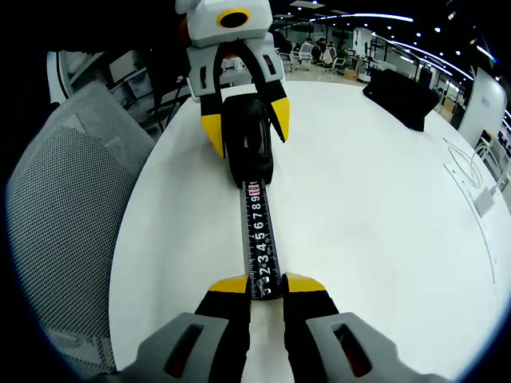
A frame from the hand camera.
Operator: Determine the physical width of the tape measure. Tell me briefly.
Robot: 25 millimetres, roughly.
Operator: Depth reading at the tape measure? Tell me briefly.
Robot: Looks like 119 millimetres.
